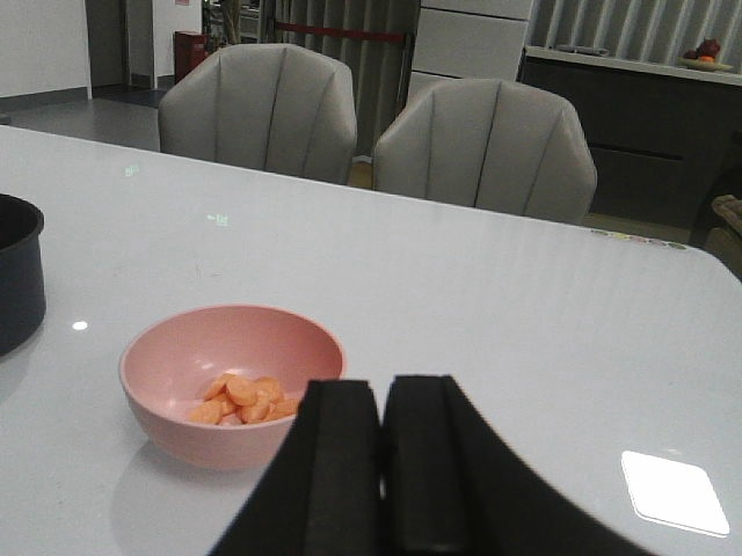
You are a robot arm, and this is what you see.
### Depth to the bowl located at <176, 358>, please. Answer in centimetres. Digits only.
38.5

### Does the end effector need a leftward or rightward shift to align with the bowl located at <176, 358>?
left

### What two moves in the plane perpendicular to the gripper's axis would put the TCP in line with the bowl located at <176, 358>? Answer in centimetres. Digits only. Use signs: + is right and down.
-13.3, 12.4

